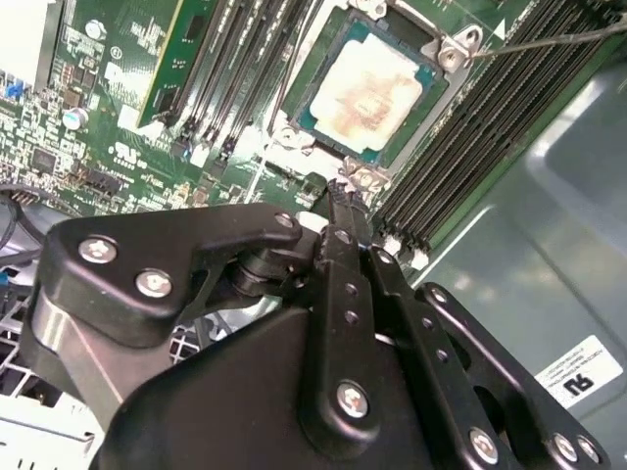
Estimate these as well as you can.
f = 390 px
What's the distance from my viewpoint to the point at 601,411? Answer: 12.6 cm.
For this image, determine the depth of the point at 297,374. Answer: 7.0 cm.
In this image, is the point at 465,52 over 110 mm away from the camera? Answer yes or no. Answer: Yes.
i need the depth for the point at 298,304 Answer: 9.9 cm.
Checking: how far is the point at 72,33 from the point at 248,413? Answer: 19.1 cm.
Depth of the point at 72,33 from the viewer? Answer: 17.3 cm.
